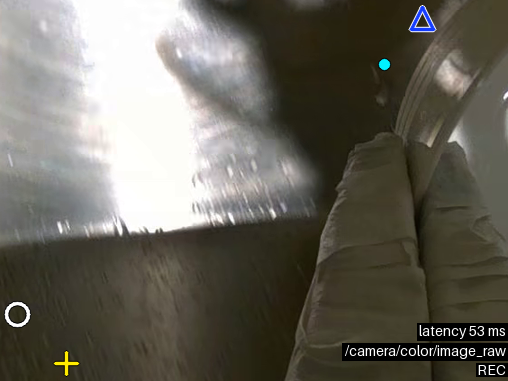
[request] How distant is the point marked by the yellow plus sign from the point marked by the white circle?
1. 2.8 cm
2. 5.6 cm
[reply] 1.
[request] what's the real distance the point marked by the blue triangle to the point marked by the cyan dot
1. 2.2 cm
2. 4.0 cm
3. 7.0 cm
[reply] 1.
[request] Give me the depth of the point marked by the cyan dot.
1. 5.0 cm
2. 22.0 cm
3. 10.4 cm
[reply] 2.
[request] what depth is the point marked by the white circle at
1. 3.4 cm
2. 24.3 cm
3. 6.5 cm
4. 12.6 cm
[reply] 2.
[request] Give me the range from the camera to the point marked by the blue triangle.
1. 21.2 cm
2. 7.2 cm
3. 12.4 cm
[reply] 1.
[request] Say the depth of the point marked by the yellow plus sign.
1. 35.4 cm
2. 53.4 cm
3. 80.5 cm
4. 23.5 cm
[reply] 4.
